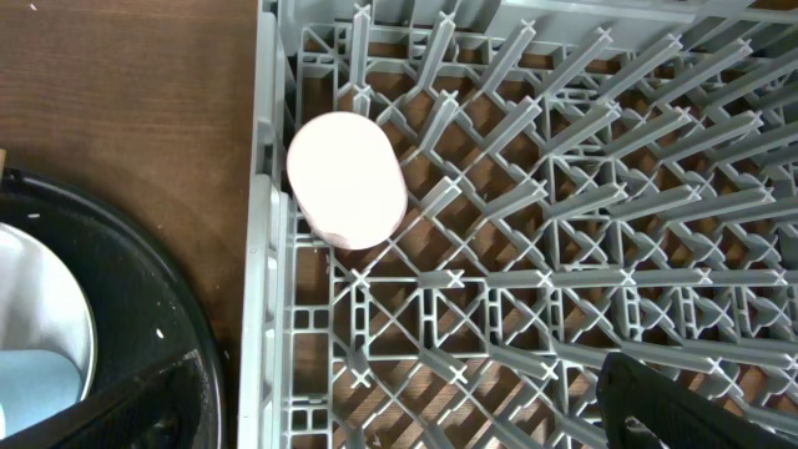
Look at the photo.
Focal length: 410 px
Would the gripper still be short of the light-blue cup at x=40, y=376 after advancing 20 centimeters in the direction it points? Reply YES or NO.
NO
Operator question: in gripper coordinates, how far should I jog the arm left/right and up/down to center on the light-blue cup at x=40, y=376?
21.3 centimeters left; 11.2 centimeters down
